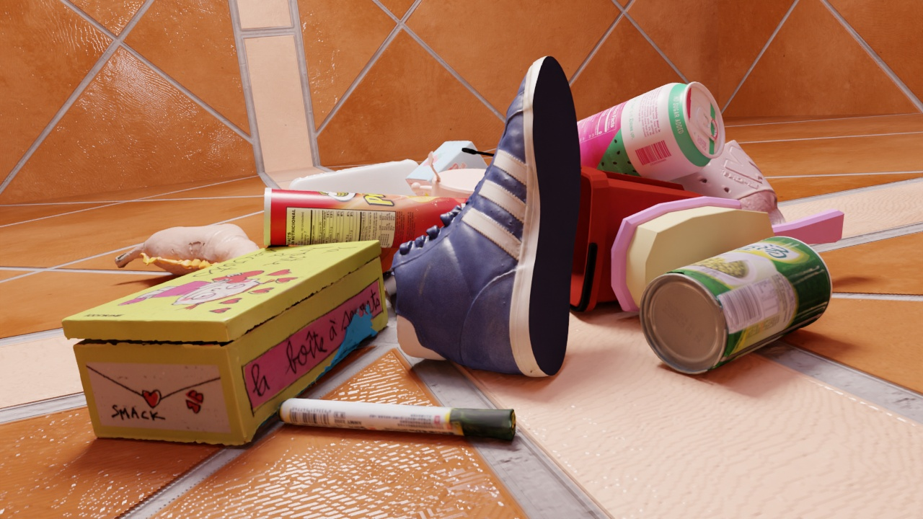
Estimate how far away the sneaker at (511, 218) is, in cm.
49.0
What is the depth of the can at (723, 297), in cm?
44.3
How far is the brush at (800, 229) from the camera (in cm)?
53.2
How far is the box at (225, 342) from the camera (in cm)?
48.5
